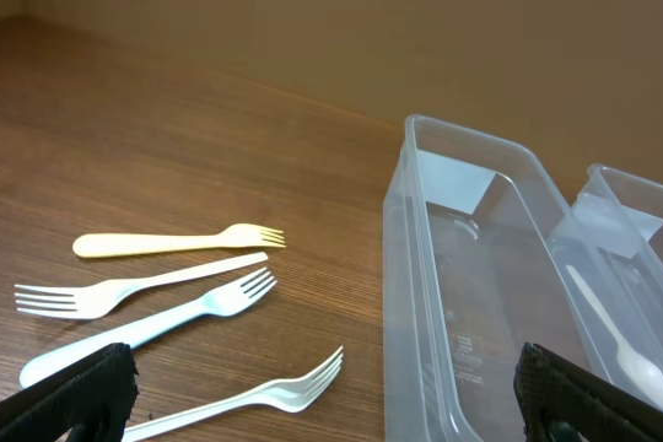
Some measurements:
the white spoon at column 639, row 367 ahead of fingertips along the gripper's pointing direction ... 10.8 centimeters
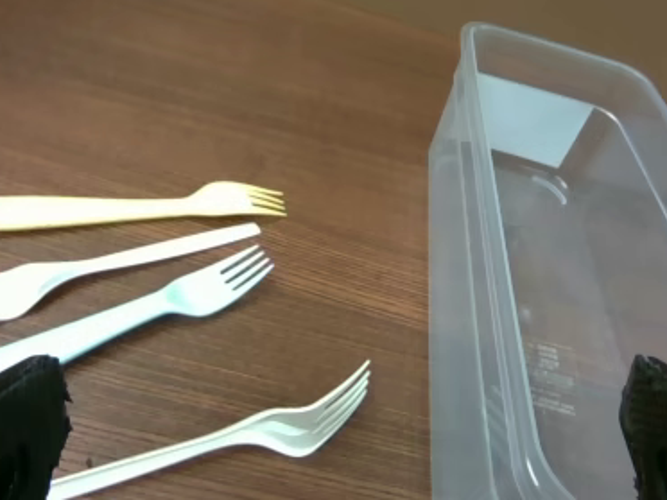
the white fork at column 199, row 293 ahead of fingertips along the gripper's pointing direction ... 16.1 centimeters
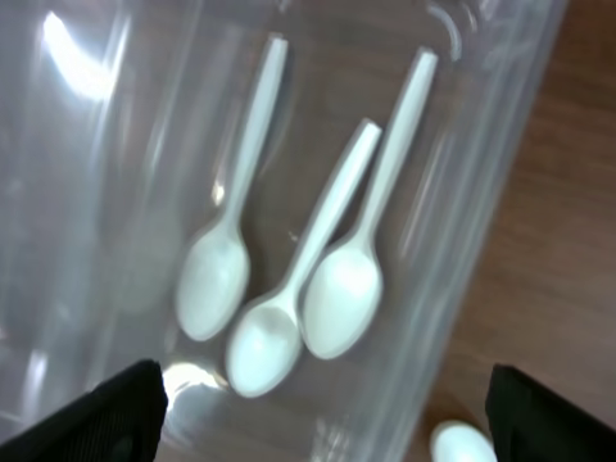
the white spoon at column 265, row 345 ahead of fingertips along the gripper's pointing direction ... 10.9 centimeters
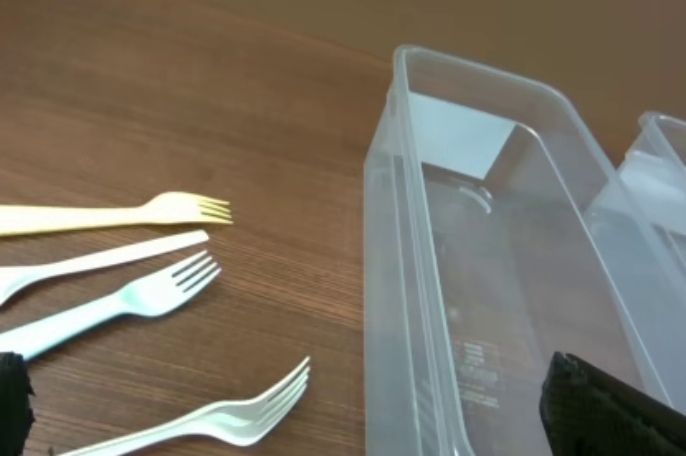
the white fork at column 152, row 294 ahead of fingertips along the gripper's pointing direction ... 16.1 centimeters
